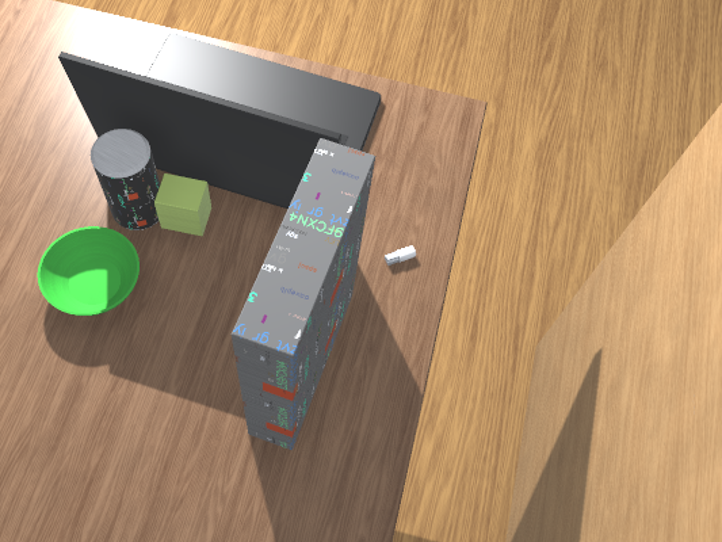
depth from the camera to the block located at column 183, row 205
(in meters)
0.915 m

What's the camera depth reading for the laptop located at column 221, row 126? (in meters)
0.853 m

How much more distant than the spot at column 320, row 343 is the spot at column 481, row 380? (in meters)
0.937 m

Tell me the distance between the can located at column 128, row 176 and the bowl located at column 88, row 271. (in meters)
0.142 m

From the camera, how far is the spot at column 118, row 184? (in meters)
0.870 m

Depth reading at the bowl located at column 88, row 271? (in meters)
0.928 m

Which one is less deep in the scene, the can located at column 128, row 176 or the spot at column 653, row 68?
The can located at column 128, row 176

